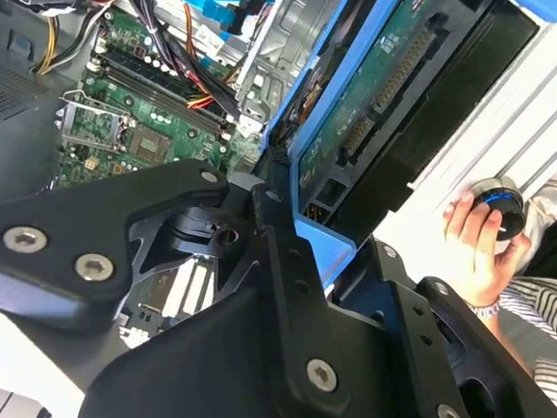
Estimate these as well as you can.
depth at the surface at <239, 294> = 81 millimeters
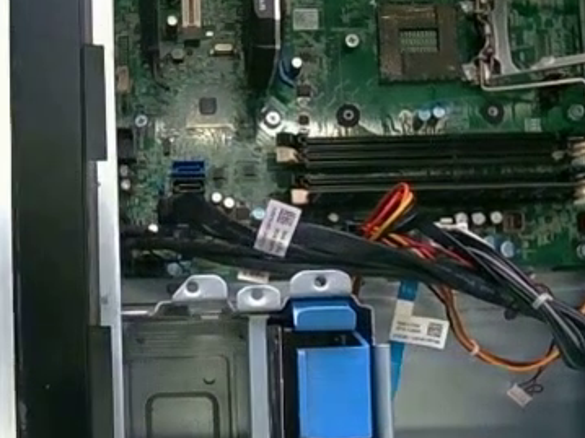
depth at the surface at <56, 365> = 156 millimeters
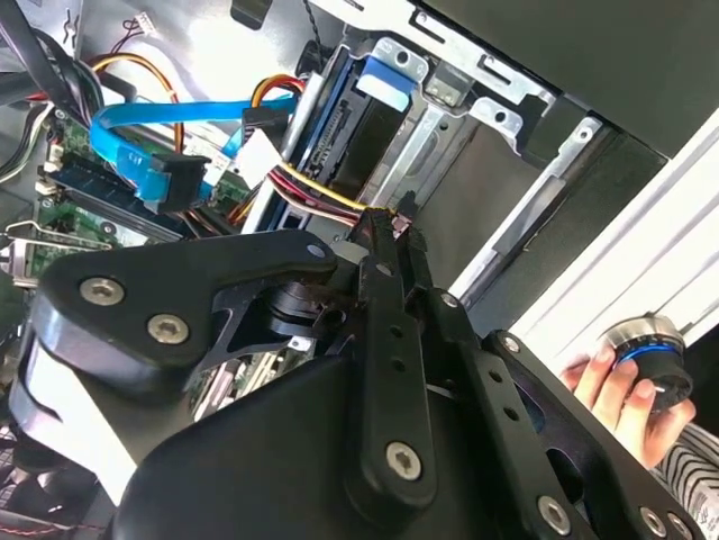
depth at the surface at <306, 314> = 110 millimeters
